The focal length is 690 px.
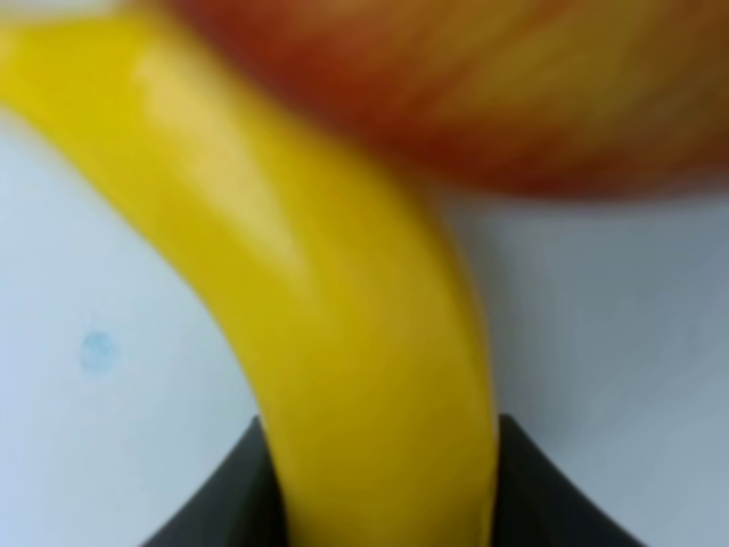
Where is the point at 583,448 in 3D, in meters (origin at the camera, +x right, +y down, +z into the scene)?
(0.045, 0.036, 0.146)

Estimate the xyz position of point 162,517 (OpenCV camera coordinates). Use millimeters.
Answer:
(-43, 51, 147)

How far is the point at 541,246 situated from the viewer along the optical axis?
0.127 m

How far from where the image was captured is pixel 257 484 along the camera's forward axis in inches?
3.57

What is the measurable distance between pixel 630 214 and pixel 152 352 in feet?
0.300

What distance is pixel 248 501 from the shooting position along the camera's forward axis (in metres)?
0.086

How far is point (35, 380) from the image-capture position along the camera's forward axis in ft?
0.435

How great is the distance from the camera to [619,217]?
12.5 cm

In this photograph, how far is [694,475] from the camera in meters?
0.150

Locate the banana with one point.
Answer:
(343, 343)

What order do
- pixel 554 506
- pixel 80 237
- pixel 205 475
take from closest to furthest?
pixel 554 506 < pixel 80 237 < pixel 205 475

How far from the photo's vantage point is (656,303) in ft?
0.436

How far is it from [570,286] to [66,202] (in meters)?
0.091

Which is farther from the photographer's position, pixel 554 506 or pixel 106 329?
pixel 106 329

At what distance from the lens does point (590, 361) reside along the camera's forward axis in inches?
5.40

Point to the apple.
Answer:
(478,92)

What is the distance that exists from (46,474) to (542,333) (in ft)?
0.339

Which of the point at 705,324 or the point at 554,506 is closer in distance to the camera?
the point at 554,506
